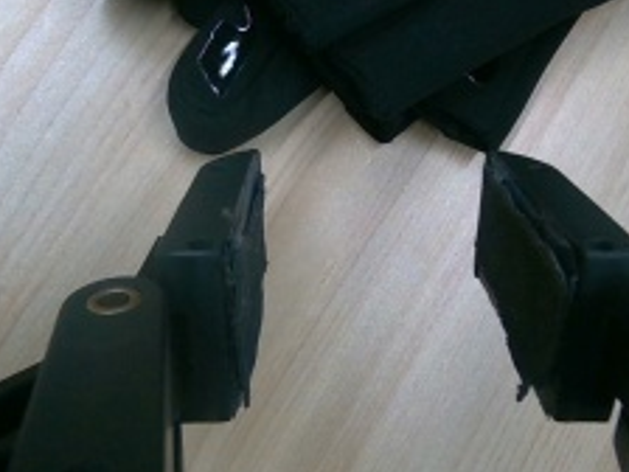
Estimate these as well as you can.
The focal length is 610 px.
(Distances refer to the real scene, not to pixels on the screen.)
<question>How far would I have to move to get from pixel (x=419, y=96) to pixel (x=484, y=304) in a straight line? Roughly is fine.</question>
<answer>6 cm</answer>
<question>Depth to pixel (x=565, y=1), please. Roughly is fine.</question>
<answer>17 cm</answer>
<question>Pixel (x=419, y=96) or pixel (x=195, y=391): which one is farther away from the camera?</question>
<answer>Pixel (x=419, y=96)</answer>
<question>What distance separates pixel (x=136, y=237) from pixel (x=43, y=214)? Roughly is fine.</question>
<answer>2 cm</answer>
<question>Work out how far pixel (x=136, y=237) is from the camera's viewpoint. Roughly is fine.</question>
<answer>16 cm</answer>
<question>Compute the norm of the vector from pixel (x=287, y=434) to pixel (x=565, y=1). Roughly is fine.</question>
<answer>14 cm</answer>
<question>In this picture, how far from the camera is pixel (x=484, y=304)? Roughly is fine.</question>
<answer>17 cm</answer>
